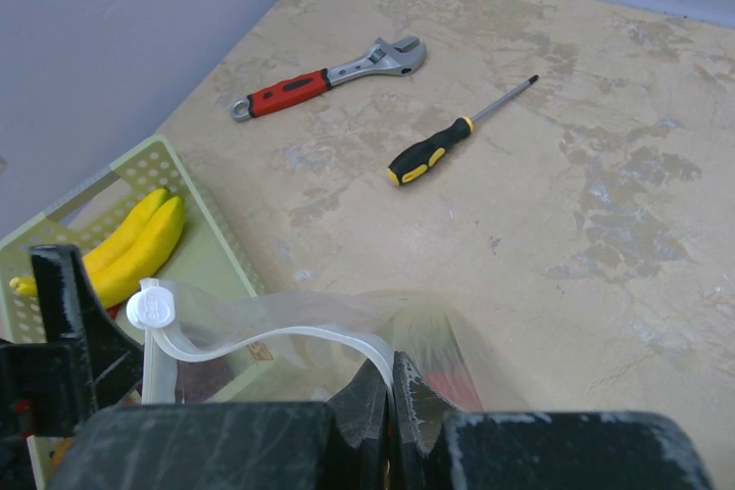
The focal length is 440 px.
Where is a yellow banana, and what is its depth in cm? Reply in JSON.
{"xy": [138, 264], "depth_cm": 46.0}
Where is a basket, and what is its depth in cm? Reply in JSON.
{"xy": [209, 262], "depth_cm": 47.8}
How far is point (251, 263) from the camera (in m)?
0.450
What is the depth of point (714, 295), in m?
0.354
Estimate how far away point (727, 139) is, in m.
0.407
